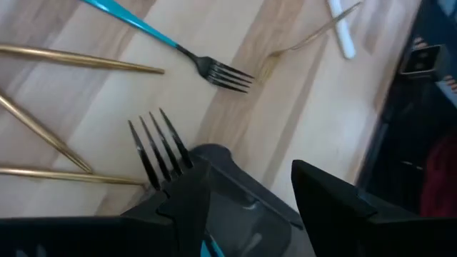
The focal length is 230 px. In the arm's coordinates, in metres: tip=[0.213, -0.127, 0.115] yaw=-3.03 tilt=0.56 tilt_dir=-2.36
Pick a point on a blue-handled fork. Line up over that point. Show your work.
Blue-handled fork: pixel (169, 151)
Going straight down, the gripper lands at: (185, 150)
Offset right in the image ≈ -0.014 m
Offset up in the image ≈ -0.001 m
Image right, in the arm's axes = (cos(yaw), sin(yaw)) = (cos(-3.03), sin(-3.03)) = (-0.994, -0.111)
Image up, in the arm's axes = (-sin(yaw), cos(yaw)) = (0.111, -0.994)
Move = offset right × image right + offset up × image up = -0.014 × (-0.994, -0.111) + (-0.001) × (0.111, -0.994) = (0.014, 0.003) m
Target = tip + move = (0.213, -0.127) + (0.014, 0.003) = (0.227, -0.124) m
Length of the move = √(0.014² + 0.003²) = 0.014 m
Lined up before the move (within 0.02 m)? 0.014 < 0.02, so yes
